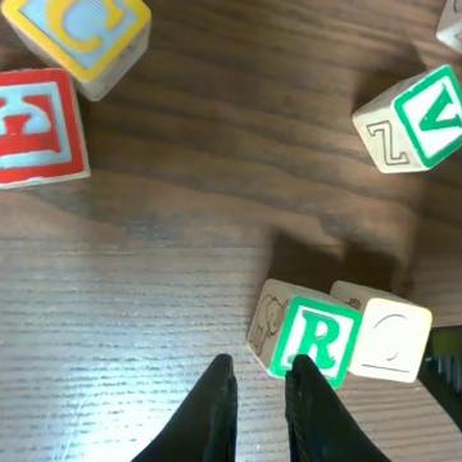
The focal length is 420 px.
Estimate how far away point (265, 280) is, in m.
0.17
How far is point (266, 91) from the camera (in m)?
0.17
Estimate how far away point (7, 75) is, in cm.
11.3
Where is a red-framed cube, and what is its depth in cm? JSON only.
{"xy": [23, 126], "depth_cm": 11.5}
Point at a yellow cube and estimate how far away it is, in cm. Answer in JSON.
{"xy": [78, 31], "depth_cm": 11.7}
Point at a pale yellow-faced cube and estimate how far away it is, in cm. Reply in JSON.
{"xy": [394, 339], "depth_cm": 15.8}
